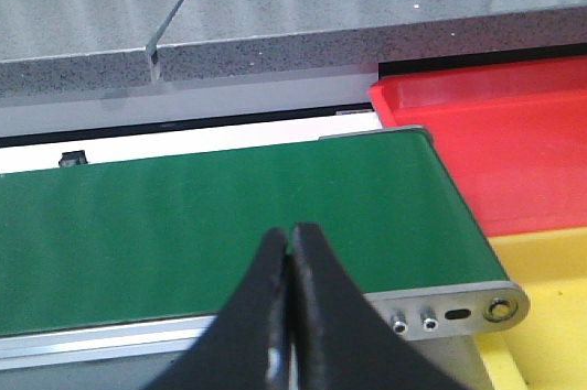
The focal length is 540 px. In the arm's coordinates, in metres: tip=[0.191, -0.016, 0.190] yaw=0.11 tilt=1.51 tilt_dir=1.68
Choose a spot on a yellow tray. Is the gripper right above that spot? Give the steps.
Yellow tray: at (577, 345)
Going straight down, the gripper lands: below the picture
Gap right in the picture ≈ 0.140 m
Gap up in the picture ≈ 0.126 m
Picture right, in the arm's axes = (cos(yaw), sin(yaw)) = (cos(0.11), sin(0.11)) = (0.994, 0.110)
Picture up, in the arm's axes = (-sin(yaw), cos(yaw)) = (-0.110, 0.994)
Move = gap right × picture right + gap up × picture up = 0.140 × (0.994, 0.110) + 0.126 × (-0.110, 0.994) = (0.125, 0.141) m
Target = tip + move = (0.191, -0.016) + (0.125, 0.141) = (0.316, 0.125) m
Distance to move = √(0.125² + 0.141²) = 0.188 m
Lined up (within 0.02 m)? 0.188 ≥ 0.02, so no
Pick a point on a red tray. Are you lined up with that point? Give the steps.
Red tray: at (537, 139)
Going straight down, the gripper lands: below the picture
Gap right in the picture ≈ 0.207 m
Gap up in the picture ≈ 0.343 m
Picture right, in the arm's axes = (cos(yaw), sin(yaw)) = (cos(0.11), sin(0.11)) = (0.994, 0.110)
Picture up, in the arm's axes = (-sin(yaw), cos(yaw)) = (-0.110, 0.994)
Move = gap right × picture right + gap up × picture up = 0.207 × (0.994, 0.110) + 0.343 × (-0.110, 0.994) = (0.168, 0.364) m
Target = tip + move = (0.191, -0.016) + (0.168, 0.364) = (0.359, 0.348) m
Distance to move = √(0.168² + 0.364²) = 0.401 m
Lined up (within 0.02 m)? 0.401 ≥ 0.02, so no
